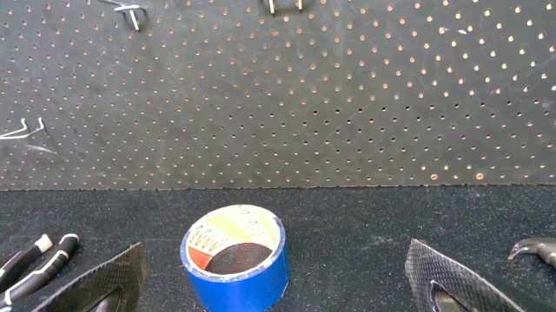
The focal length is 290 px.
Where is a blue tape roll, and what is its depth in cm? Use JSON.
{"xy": [246, 291], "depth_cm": 21.8}
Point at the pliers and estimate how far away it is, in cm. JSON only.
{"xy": [14, 290], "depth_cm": 26.6}
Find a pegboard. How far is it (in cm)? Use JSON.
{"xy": [356, 92], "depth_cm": 31.2}
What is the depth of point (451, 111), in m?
0.31
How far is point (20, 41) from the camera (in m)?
0.34
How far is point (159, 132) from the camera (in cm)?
37.2
